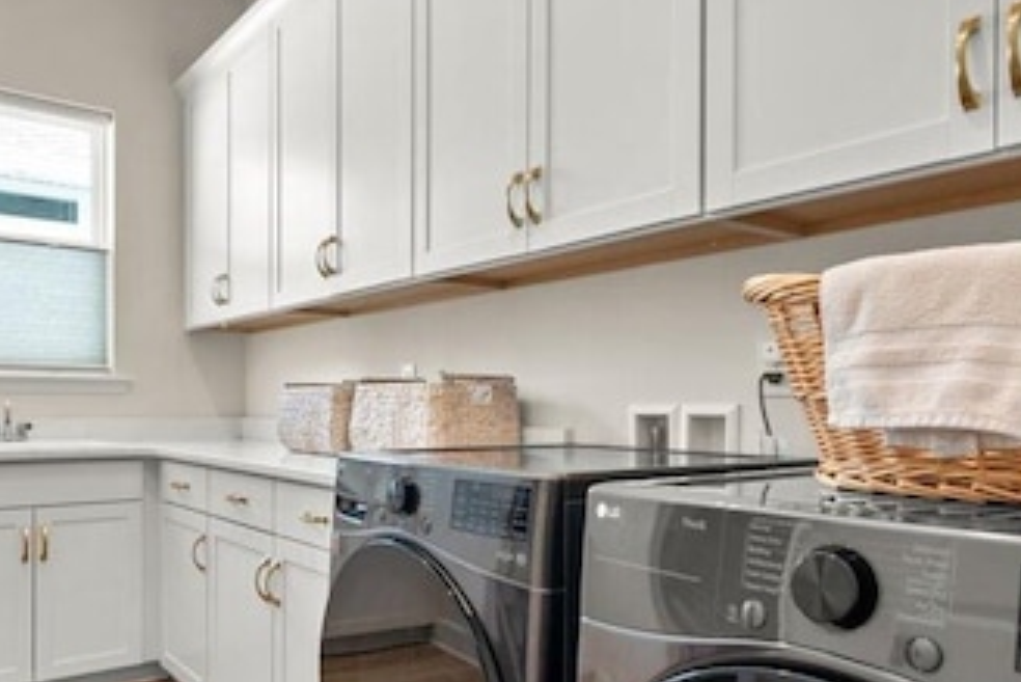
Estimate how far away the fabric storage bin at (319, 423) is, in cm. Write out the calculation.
Edge pixels: (278, 418), (350, 418)
Actual size ≈ 22.3 cm
Apparent size = 350 - 278 = 72 px
Focal length ≈ 850 px
Distance = focal length · actual size / apparent size = 850 · 22.3 / 72 = 263.3 cm
